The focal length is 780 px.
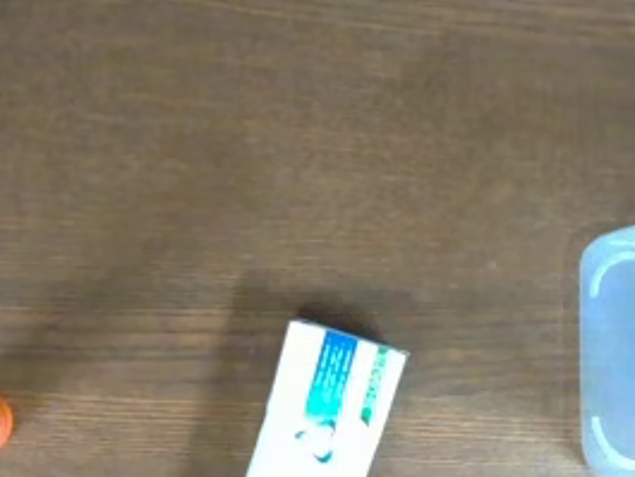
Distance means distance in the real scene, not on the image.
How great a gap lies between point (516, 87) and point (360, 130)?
81 millimetres

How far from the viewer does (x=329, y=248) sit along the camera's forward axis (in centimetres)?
35.4

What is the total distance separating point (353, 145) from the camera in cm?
36.2

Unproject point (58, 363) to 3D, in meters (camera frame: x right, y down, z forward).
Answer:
(-0.111, 0.053, 0.332)

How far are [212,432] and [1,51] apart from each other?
0.194 m

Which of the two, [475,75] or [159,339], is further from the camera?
[475,75]

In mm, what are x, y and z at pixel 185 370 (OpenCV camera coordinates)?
(-57, 57, 339)

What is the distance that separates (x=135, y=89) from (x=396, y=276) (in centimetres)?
14.6

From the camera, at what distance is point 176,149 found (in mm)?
350

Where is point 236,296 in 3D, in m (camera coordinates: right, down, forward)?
(-0.036, 0.025, 0.346)

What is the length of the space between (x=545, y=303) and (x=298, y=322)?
12.2cm

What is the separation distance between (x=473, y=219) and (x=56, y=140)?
19.3 centimetres

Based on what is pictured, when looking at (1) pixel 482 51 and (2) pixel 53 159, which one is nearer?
(2) pixel 53 159

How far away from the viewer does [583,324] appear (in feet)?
1.201

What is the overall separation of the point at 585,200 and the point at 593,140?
3.0 centimetres

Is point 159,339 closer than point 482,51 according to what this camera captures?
Yes

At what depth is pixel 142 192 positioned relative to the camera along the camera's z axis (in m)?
0.346

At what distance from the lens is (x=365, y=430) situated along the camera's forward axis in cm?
31.7

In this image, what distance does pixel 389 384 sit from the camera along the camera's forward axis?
0.322 meters

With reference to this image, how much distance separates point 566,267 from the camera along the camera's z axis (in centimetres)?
36.8

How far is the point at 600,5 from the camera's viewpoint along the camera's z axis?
1.270 ft
